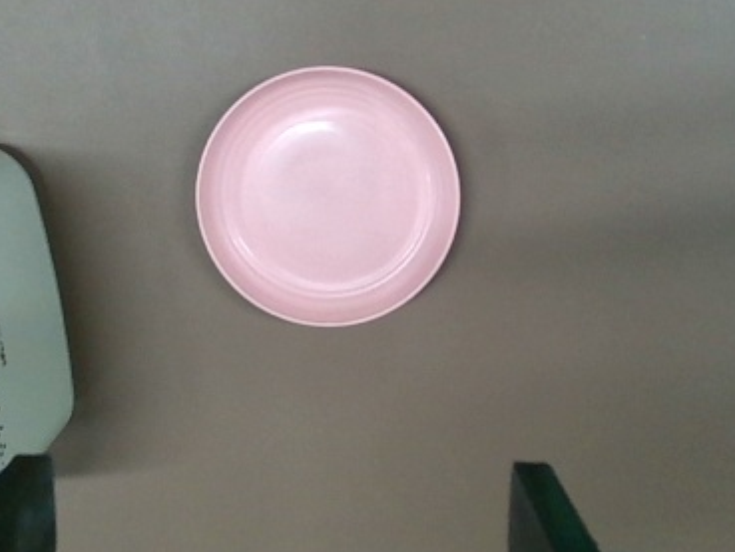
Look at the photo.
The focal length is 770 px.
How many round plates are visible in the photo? One plate.
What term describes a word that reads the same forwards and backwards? Such a word is called a palindrome.
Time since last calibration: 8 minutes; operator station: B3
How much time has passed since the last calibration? Eight minutes have passed since the last calibration.
How far is point x=710, y=491 from me, looking through this camera? 66.4 cm
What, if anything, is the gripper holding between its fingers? Nothing.
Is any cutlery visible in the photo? No, no cutlery is visible in the photo.
